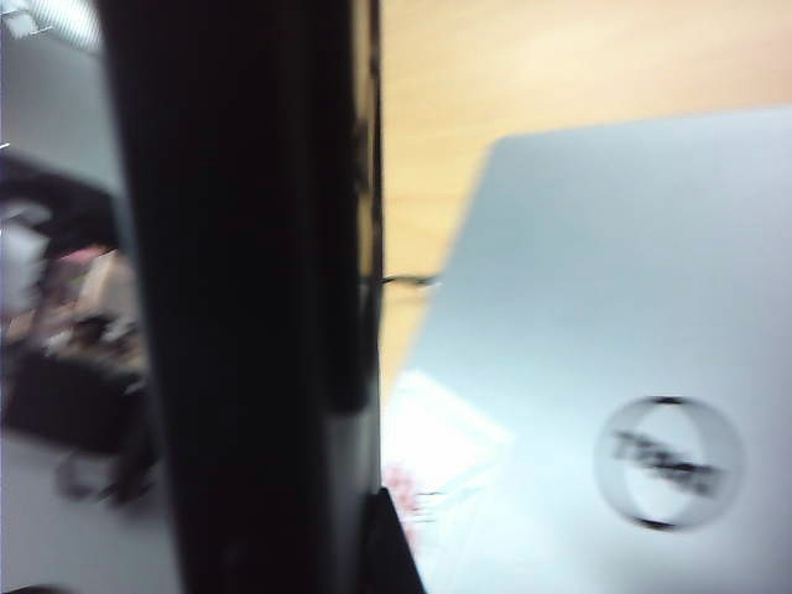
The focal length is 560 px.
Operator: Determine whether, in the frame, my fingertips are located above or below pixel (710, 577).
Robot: above
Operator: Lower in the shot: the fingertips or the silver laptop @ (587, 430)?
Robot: the fingertips
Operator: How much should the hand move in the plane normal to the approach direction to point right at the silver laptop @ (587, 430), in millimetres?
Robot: right 72, down 62
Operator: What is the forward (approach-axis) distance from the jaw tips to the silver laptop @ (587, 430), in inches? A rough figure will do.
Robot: 3
